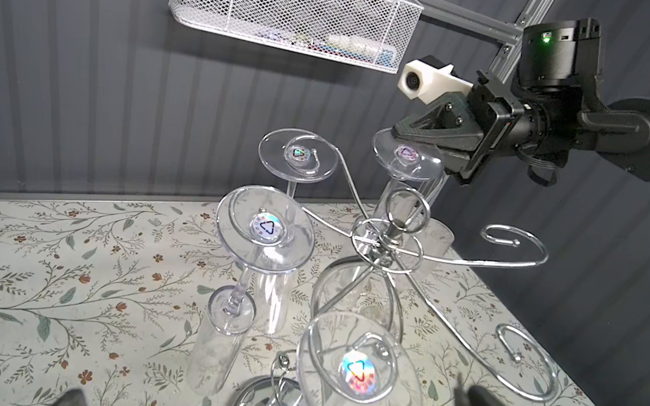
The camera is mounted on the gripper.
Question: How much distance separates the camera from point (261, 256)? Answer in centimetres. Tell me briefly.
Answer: Estimated at 24.4 centimeters.

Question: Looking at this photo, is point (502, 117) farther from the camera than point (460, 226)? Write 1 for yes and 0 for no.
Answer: 0

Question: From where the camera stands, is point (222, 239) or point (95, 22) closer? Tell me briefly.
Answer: Looks like point (222, 239).

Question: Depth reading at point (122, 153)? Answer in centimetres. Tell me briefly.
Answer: 67.2 centimeters.

